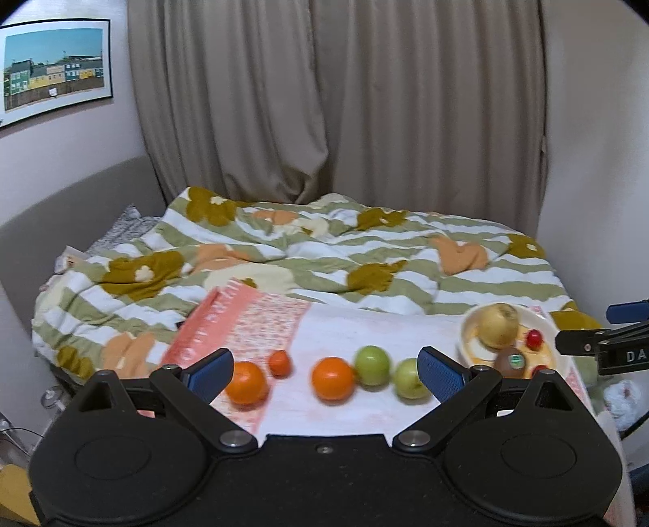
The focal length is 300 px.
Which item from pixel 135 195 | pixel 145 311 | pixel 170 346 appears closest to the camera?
pixel 170 346

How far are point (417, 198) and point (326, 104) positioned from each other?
667 mm

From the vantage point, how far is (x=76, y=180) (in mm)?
992

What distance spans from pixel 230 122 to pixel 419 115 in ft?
3.026

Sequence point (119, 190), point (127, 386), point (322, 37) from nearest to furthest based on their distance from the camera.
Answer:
point (127, 386)
point (322, 37)
point (119, 190)

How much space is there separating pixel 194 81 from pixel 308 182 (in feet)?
2.760

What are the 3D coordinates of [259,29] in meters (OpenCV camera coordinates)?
(-0.304, -1.186, 1.020)

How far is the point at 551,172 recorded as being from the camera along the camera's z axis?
1044mm

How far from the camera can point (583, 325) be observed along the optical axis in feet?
1.741

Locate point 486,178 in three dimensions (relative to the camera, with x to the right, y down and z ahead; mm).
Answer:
(837, -538, 1344)

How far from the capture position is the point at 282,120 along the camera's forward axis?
1.261 metres

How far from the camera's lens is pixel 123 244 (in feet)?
3.357

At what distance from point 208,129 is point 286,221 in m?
0.737

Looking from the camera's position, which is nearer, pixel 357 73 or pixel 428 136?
pixel 357 73

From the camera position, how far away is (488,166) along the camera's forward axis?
1303 mm

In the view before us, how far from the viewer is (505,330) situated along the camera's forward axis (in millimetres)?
388

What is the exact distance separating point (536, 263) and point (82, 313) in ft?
5.283

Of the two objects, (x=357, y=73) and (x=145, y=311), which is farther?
(x=357, y=73)

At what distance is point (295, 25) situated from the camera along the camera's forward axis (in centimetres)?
99.0

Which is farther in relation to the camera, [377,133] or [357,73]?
[377,133]

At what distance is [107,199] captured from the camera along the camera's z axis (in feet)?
3.825

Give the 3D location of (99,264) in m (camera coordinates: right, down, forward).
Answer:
(-0.797, -0.065, 0.857)

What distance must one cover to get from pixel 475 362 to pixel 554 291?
26.14 inches
